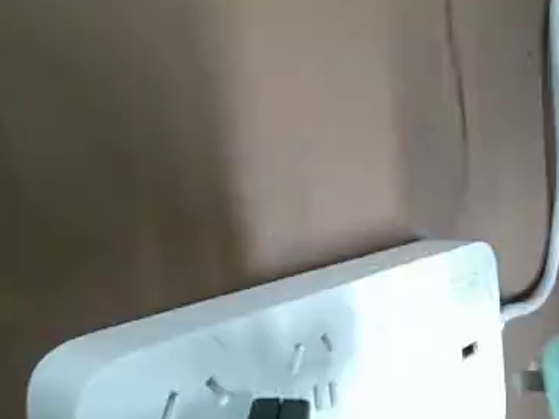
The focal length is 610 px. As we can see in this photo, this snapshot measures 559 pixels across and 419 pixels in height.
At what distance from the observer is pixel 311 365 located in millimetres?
172

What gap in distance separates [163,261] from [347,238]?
0.079 metres

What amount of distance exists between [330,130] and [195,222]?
0.068m

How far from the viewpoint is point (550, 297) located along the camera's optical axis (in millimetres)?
351

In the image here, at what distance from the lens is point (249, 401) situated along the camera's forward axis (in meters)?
0.156

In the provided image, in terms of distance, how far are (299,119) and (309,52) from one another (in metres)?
0.025

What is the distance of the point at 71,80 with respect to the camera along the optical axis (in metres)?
0.156

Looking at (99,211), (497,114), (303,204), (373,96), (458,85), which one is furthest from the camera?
(497,114)

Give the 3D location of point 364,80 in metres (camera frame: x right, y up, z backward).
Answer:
(0.033, 0.050, -0.236)

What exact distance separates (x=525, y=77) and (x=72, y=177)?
0.877 feet

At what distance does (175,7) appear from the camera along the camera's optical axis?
0.178 m

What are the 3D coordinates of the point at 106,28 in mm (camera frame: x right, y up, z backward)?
(-45, 47, -163)

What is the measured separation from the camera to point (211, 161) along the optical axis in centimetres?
18.5

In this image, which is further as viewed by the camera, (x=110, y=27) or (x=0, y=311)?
(x=110, y=27)

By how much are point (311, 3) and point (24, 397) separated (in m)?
0.155

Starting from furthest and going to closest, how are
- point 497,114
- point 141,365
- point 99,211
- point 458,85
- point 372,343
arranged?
point 497,114
point 458,85
point 372,343
point 99,211
point 141,365

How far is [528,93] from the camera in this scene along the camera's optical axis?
1.101 ft

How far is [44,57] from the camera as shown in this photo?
152 millimetres

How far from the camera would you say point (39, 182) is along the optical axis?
0.492 feet

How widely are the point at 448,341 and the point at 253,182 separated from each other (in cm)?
9.5

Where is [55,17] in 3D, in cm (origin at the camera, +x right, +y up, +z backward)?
(-5.5, 4.7, -15.4)

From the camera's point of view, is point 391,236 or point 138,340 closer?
point 138,340

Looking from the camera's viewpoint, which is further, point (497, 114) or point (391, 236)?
point (497, 114)
